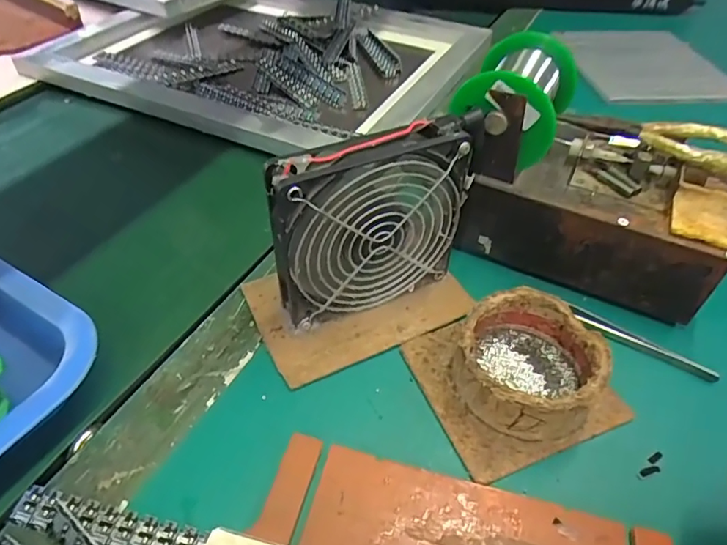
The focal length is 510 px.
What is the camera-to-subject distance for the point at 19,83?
0.594 meters

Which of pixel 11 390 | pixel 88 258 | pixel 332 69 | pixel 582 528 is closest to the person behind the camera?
pixel 582 528

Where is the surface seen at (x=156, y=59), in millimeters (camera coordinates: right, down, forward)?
(-255, -263, 627)

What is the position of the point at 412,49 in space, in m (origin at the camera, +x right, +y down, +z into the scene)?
(0.066, -0.297, 0.676)

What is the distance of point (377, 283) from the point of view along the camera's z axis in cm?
34.0

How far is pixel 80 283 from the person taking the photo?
382 millimetres

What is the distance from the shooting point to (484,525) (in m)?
0.255

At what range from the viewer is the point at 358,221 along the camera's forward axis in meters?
0.295

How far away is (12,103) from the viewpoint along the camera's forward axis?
576mm

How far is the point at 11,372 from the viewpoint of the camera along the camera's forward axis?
32.8 cm

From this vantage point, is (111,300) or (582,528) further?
(111,300)

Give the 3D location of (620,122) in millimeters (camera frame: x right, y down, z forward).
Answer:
(175, -102, 347)

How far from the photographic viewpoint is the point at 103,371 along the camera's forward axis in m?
0.328

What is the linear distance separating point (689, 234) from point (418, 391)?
195 mm

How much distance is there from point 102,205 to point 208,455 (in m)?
0.270

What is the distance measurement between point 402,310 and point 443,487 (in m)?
0.125

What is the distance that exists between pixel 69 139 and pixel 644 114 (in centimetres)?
64.7

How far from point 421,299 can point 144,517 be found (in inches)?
8.39

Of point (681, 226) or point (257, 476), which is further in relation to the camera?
point (681, 226)

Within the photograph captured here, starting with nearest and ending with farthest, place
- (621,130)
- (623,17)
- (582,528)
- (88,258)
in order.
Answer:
1. (582,528)
2. (621,130)
3. (88,258)
4. (623,17)

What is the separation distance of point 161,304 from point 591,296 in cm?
31.5

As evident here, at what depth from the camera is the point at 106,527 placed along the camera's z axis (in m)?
0.254

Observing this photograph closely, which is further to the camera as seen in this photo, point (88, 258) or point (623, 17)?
point (623, 17)
